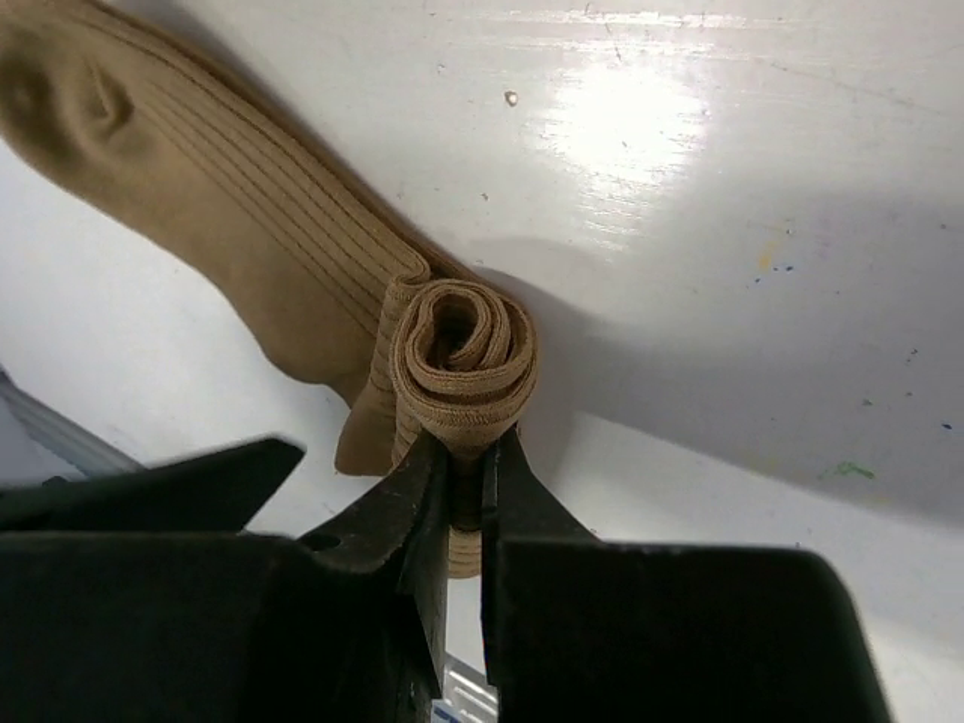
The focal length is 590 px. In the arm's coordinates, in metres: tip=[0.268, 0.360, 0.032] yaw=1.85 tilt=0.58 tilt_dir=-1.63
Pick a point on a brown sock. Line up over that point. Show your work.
Brown sock: at (115, 109)
Going straight down, the gripper lands at: (512, 386)
Offset right in the picture ≈ -0.127 m
Offset up in the picture ≈ 0.057 m
Picture right, in the arm's axes = (cos(yaw), sin(yaw)) = (cos(1.85), sin(1.85)) = (-0.276, 0.961)
Picture up, in the arm's axes = (-sin(yaw), cos(yaw)) = (-0.961, -0.276)
Move = offset right × picture right + offset up × picture up = -0.127 × (-0.276, 0.961) + 0.057 × (-0.961, -0.276) = (-0.020, -0.138) m
New position = tip + move = (0.268, 0.360) + (-0.020, -0.138) = (0.248, 0.222) m
Distance to move = √((-0.020)² + (-0.138)²) = 0.139 m
Already lined up (within 0.02 m)? 0.139 ≥ 0.02, so no
